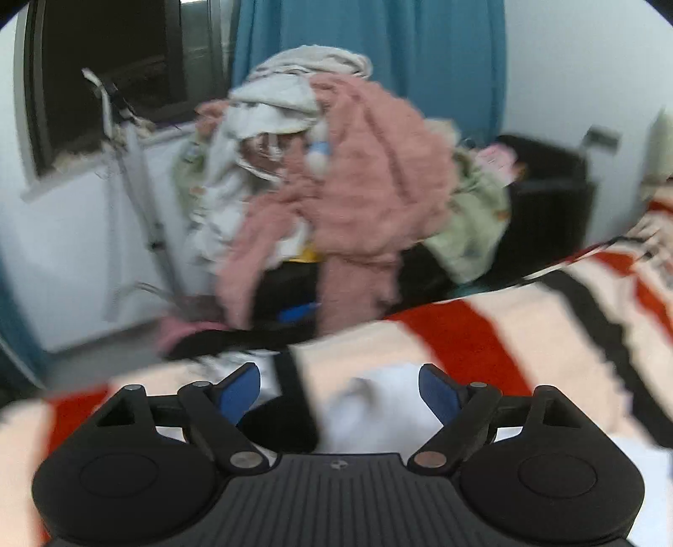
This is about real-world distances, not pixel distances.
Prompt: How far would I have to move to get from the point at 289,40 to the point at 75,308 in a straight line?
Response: 57.5 in

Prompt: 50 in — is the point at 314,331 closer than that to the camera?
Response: yes

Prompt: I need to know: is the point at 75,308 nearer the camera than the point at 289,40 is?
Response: no

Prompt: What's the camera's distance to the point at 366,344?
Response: 11.7 in

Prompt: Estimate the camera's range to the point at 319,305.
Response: 31.7 in

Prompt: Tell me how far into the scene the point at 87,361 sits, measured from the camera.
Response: 43.6 in

